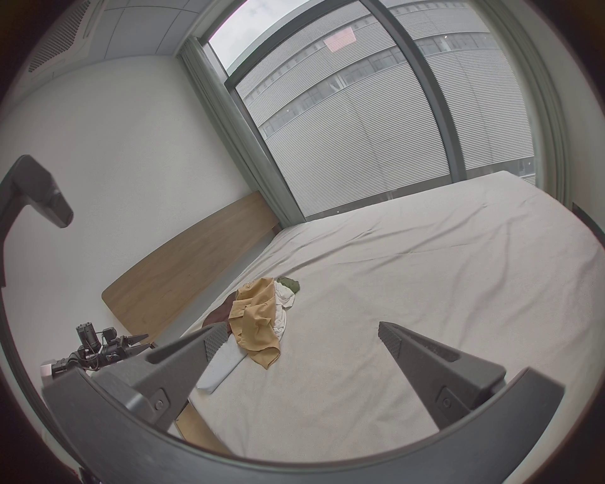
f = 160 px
Query: What depth does the camera see the point at (379, 145) at?
Result: ~1.039 m
Query: Quick one: the point at (299, 157) nearer the lens than the point at (395, 276)?
Result: nope
Query: What depth would a depth sensor at the camera report for the point at (321, 136)?
Result: ~1.184 m
Query: Compute the depth of the point at (198, 320) in camera coordinates.
Result: ~0.830 m
